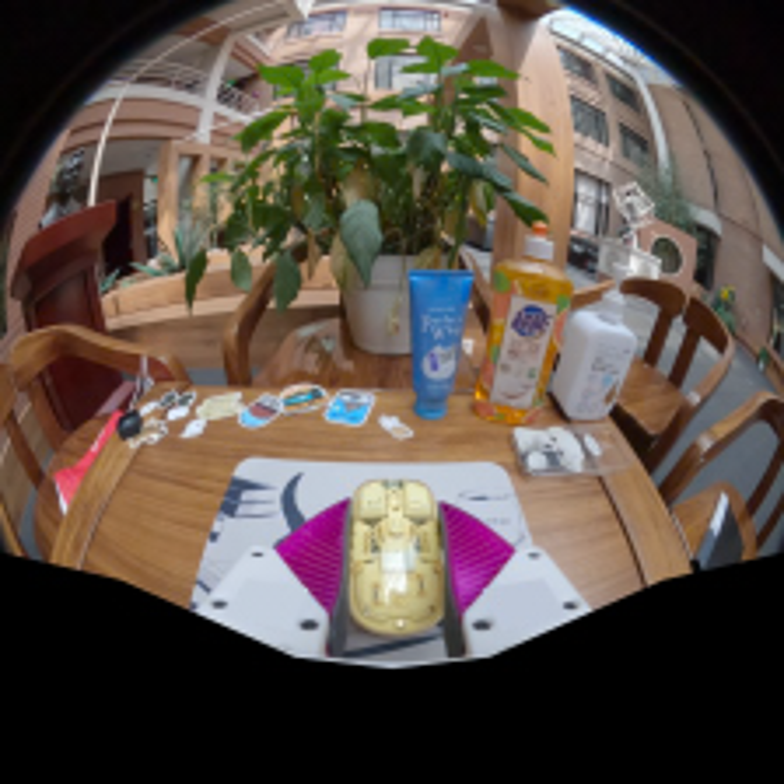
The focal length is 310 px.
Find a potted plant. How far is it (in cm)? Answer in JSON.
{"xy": [386, 201], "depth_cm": 65.1}
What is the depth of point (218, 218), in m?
4.485
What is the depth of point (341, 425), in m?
0.326
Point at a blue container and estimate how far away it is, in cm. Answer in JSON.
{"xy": [439, 299], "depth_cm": 27.0}
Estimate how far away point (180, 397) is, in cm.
35.4
